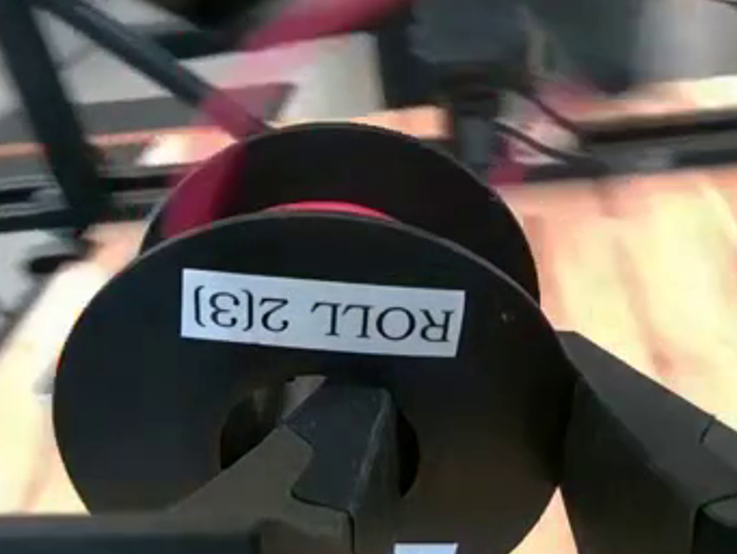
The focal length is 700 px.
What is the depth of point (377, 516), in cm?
7.3
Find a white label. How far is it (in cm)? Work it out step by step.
Position in the image: (243, 308)
Edge pixels: (182, 304), (460, 326)
Apparent size = √((460 - 182)² + (326 - 304)²) = 279 px
Physical size ≈ 3.4 cm
Distance = focal length · physical size / apparent size = 700 · 3.4 / 279 = 8.5 cm
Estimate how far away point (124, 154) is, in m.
0.738
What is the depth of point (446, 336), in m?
0.086
